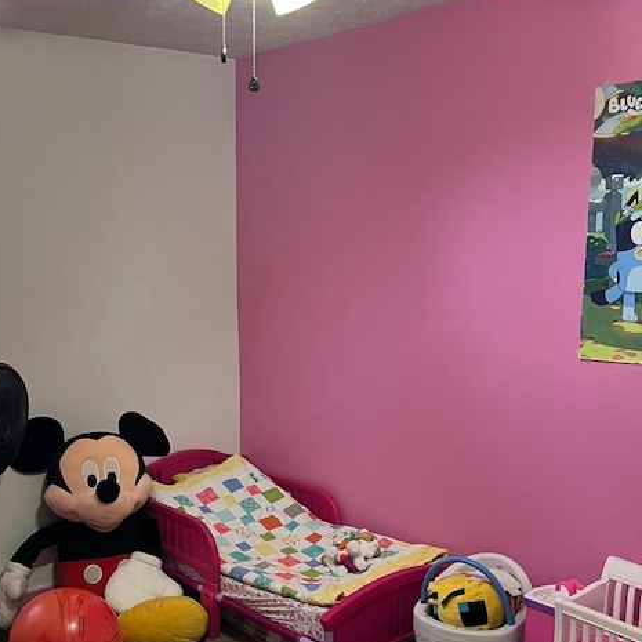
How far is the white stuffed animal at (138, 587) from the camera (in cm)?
352.1
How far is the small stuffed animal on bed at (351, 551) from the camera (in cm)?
338.7
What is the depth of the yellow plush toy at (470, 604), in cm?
282.4
